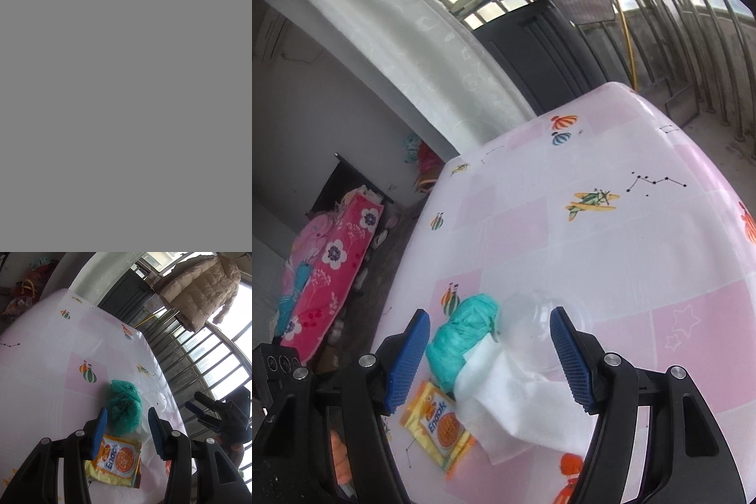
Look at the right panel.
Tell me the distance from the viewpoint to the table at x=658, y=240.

Roughly 189mm.

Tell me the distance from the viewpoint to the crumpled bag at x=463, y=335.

Roughly 209mm.

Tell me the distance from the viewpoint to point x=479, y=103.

Roughly 739mm.

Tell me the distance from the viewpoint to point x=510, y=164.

Roughly 447mm.

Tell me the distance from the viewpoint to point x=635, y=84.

Roughly 820mm.

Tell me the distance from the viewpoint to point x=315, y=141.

Roughly 1570mm.

